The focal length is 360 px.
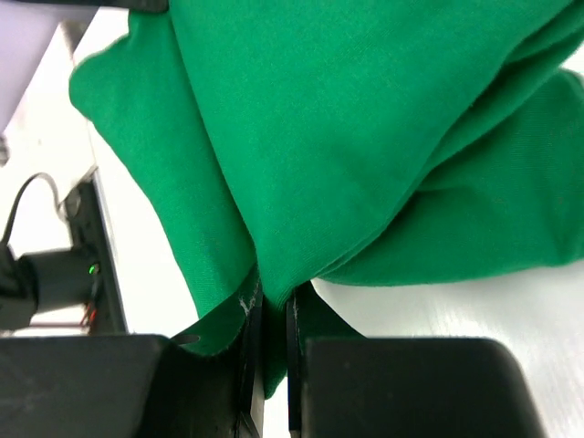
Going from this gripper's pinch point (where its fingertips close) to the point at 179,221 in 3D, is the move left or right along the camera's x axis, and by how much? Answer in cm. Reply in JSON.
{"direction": "left", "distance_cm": 4.4}

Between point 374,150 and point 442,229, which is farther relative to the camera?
point 442,229

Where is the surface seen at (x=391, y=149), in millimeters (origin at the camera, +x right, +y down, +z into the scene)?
(30, -22, 111)

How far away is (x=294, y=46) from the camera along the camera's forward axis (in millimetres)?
130

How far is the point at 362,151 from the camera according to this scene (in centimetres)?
11.4

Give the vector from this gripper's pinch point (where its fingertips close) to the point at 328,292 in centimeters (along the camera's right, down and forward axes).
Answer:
(2.4, 2.0, 4.9)

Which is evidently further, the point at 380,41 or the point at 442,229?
the point at 442,229

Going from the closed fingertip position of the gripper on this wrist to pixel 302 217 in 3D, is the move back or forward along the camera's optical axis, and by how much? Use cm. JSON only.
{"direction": "back", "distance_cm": 3.7}

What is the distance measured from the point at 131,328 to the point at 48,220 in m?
0.213

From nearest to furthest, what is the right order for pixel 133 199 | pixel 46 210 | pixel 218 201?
pixel 218 201
pixel 133 199
pixel 46 210

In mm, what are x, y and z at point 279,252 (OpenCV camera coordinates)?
(-4, 9, 110)

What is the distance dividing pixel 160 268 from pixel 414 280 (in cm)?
22.1

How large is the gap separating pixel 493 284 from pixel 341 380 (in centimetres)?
14.1

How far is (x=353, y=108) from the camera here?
11.6 centimetres

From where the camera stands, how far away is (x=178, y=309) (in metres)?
0.288

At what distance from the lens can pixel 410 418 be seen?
0.029 m

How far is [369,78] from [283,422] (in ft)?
0.322

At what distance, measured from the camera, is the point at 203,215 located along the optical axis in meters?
0.150

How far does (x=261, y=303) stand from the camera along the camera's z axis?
0.098m

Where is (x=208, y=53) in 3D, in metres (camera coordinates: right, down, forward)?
(-0.037, -0.072, 0.153)

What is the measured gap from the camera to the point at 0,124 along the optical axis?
20.00 inches

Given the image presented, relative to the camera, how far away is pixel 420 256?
0.143 meters

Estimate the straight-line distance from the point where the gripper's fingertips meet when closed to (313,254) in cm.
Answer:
4.6

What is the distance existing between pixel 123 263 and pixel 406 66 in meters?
0.310

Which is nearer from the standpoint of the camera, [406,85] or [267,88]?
[406,85]

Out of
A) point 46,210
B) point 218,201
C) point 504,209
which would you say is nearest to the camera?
point 504,209

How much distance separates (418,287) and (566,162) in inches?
3.04
